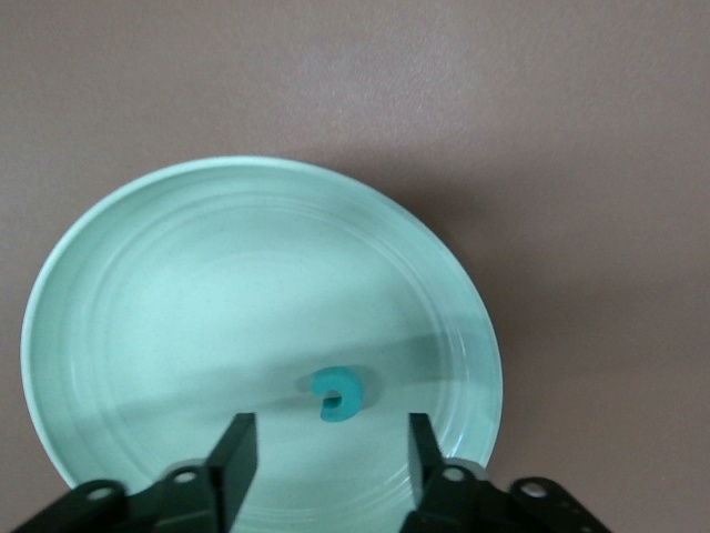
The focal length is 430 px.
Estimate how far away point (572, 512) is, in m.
0.097
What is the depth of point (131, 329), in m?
0.188
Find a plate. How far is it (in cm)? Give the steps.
Pixel: (225, 278)
Endpoints: (22, 344), (495, 344)
Size in the image = 495 - 22 = 473 px
Physical size ~ 19.0 cm
Depth = focal length * physical size / size in the image = 430 * 19.0 / 473 = 17.3 cm
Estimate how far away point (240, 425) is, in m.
0.146
